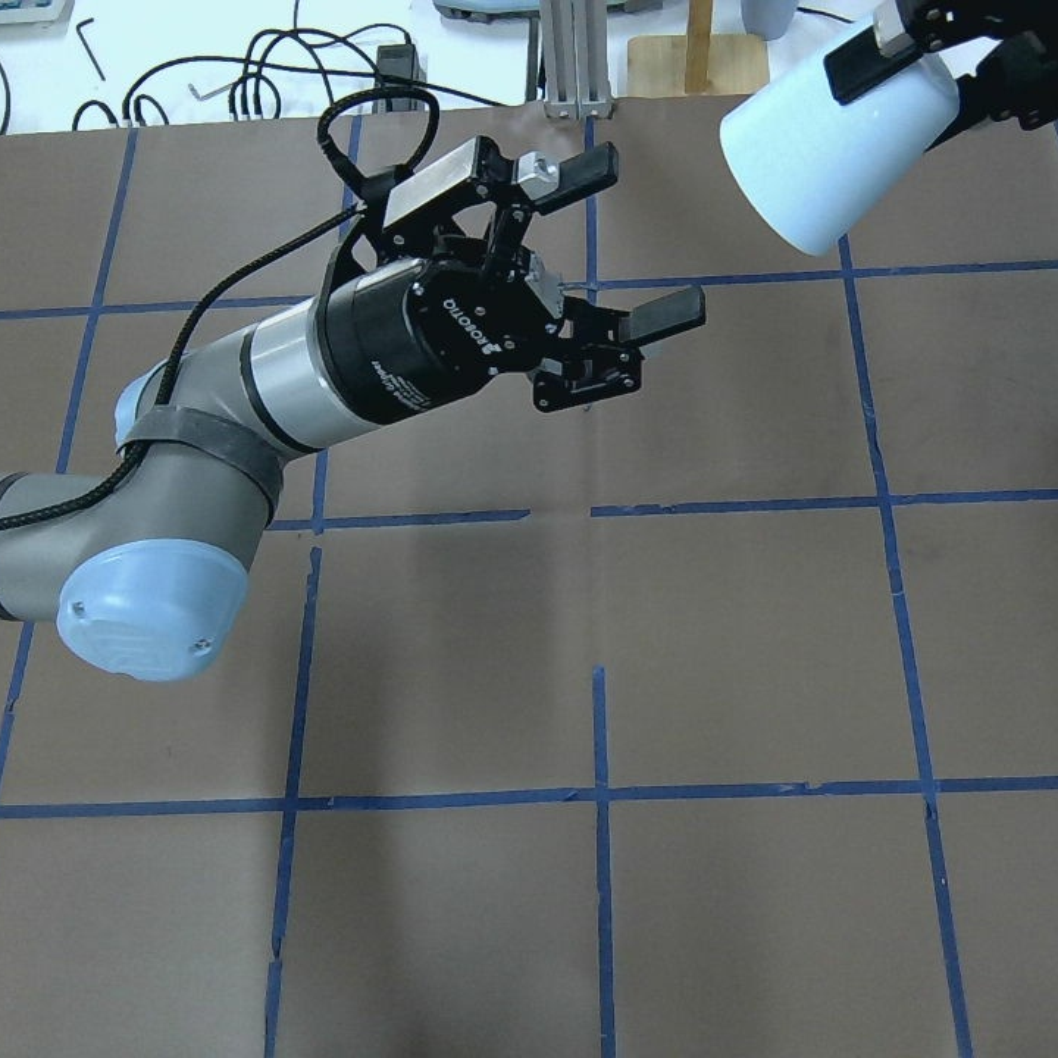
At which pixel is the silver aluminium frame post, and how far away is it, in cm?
(576, 33), 97.0 cm
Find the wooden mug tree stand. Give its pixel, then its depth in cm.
(701, 60), 114.8 cm
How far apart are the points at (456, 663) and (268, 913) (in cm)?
23.1
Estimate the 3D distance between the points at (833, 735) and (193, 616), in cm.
51.1
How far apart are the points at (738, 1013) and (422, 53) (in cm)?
108.0
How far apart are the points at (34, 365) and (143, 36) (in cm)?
54.0
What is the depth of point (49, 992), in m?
0.747
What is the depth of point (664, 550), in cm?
86.6
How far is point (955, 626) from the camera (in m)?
0.828
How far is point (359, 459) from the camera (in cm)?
91.5
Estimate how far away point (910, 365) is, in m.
0.928
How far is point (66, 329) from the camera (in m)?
0.994
